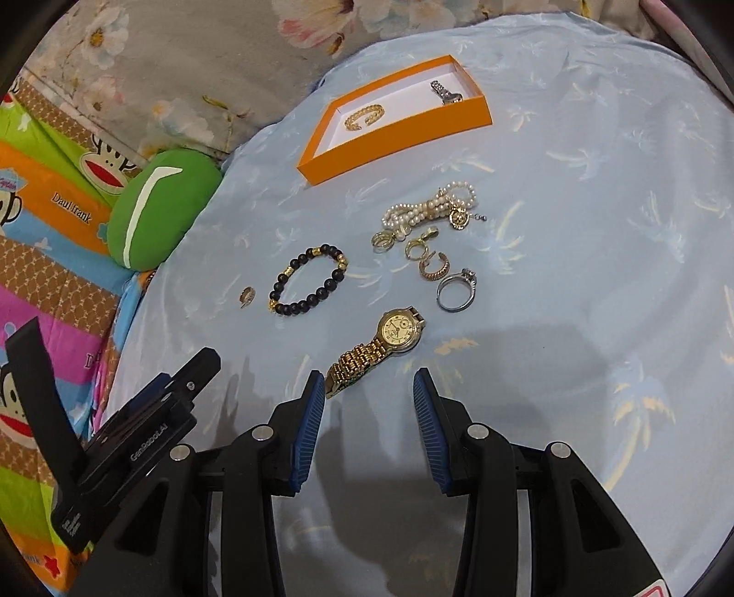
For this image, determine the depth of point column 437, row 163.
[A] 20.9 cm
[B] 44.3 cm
[A] 20.9 cm
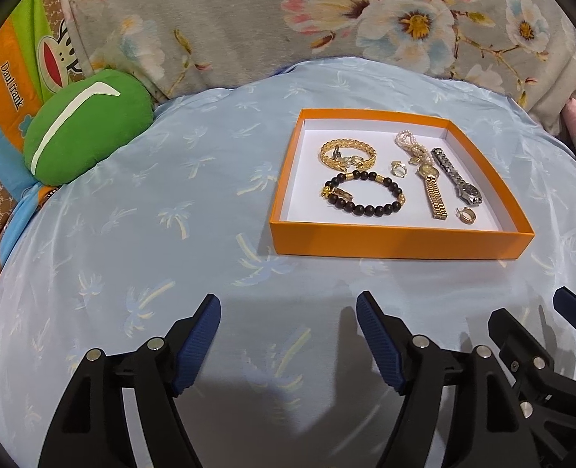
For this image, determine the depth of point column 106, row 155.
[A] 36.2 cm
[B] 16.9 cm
[A] 36.2 cm
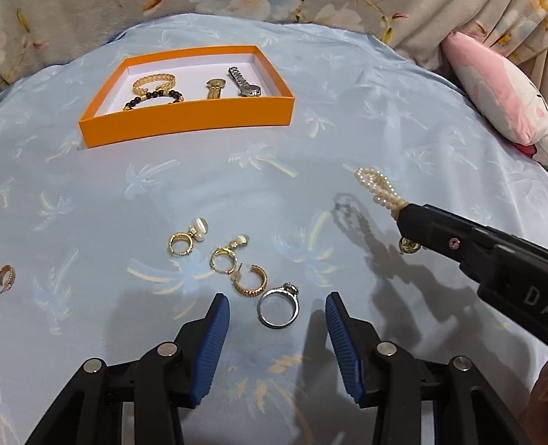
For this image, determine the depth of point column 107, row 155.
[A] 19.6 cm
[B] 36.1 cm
[A] 19.6 cm
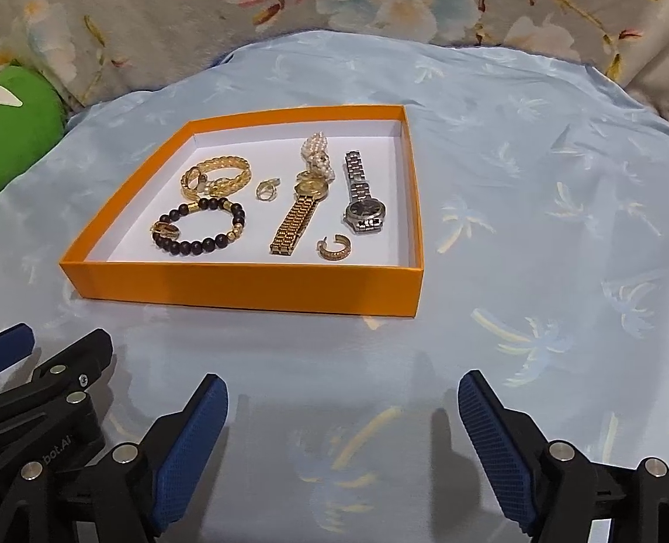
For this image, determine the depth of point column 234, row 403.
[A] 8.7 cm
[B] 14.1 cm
[B] 14.1 cm
